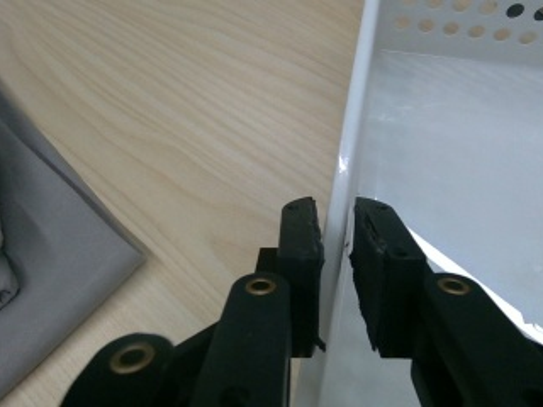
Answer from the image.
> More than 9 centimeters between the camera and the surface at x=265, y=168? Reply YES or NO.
YES
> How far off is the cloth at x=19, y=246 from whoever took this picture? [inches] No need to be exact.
8 inches
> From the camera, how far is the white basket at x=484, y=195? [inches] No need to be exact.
7 inches
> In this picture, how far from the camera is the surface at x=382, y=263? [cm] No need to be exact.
7 centimeters
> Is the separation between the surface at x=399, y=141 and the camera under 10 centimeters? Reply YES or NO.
NO
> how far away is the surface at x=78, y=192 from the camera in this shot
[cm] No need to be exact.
20 centimeters
